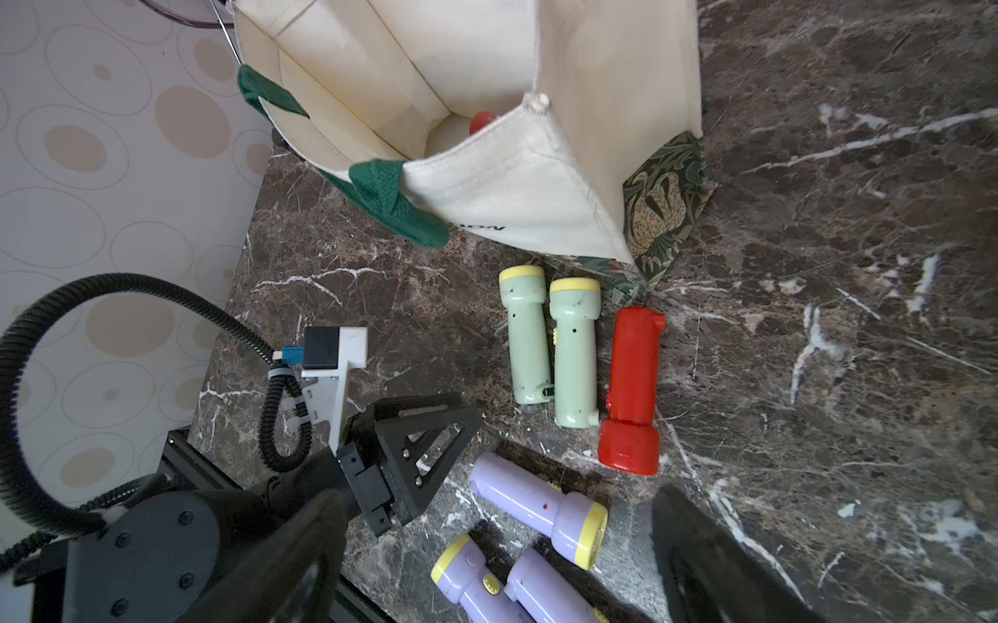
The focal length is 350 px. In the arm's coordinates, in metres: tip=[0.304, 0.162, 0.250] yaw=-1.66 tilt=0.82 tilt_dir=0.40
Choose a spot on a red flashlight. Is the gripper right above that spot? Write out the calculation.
Red flashlight: at (629, 433)
Going straight down, the gripper lands at: (616, 439)
Offset right in the image ≈ 0.010 m
Offset up in the image ≈ 0.005 m
Image right, in the arm's axes = (cos(yaw), sin(yaw)) = (cos(-1.66), sin(-1.66)) = (-0.089, -0.996)
Image up, in the arm's axes = (-sin(yaw), cos(yaw)) = (0.996, -0.089)
Move = offset right × image right + offset up × image up = 0.010 × (-0.089, -0.996) + 0.005 × (0.996, -0.089) = (0.004, -0.010) m
Goal = tip + move = (0.304, 0.162) + (0.004, -0.010) = (0.308, 0.152) m
Length of the move = √(0.004² + (-0.010)²) = 0.011 m
Lined up (within 0.02 m)? 0.011 < 0.02, so yes
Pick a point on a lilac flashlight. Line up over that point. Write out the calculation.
Lilac flashlight: at (566, 517)
Going straight down, the gripper lands at: (616, 439)
Offset right in the image ≈ -0.041 m
Offset up in the image ≈ -0.057 m
Image right, in the arm's axes = (cos(yaw), sin(yaw)) = (cos(-1.66), sin(-1.66)) = (-0.089, -0.996)
Image up, in the arm's axes = (-sin(yaw), cos(yaw)) = (0.996, -0.089)
Move = offset right × image right + offset up × image up = -0.041 × (-0.089, -0.996) + (-0.057) × (0.996, -0.089) = (-0.053, 0.046) m
Goal = tip + move = (0.304, 0.162) + (-0.053, 0.046) = (0.251, 0.208) m
Length of the move = √((-0.053)² + 0.046²) = 0.070 m
Lined up before moving (within 0.02 m)? 0.070 ≥ 0.02, so no
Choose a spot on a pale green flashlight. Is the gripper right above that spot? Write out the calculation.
Pale green flashlight: at (577, 290)
Going straight down, the gripper lands at: (616, 439)
Offset right in the image ≈ -0.024 m
Offset up in the image ≈ 0.113 m
Image right, in the arm's axes = (cos(yaw), sin(yaw)) = (cos(-1.66), sin(-1.66)) = (-0.089, -0.996)
Image up, in the arm's axes = (-sin(yaw), cos(yaw)) = (0.996, -0.089)
Move = offset right × image right + offset up × image up = -0.024 × (-0.089, -0.996) + 0.113 × (0.996, -0.089) = (0.115, 0.014) m
Goal = tip + move = (0.304, 0.162) + (0.115, 0.014) = (0.419, 0.176) m
Length of the move = √(0.115² + 0.014²) = 0.116 m
Lined up (within 0.02 m)? 0.116 ≥ 0.02, so no
